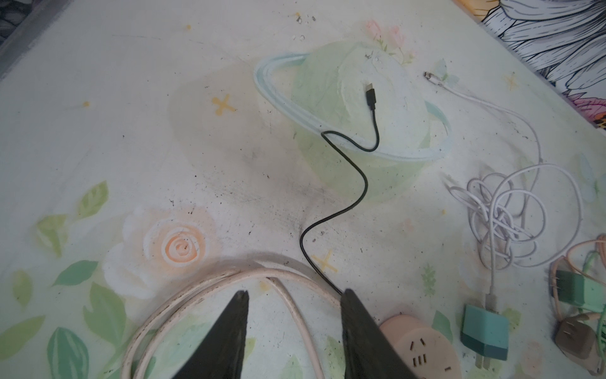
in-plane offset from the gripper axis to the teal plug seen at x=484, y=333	21 centimeters to the right / 16 centimeters down
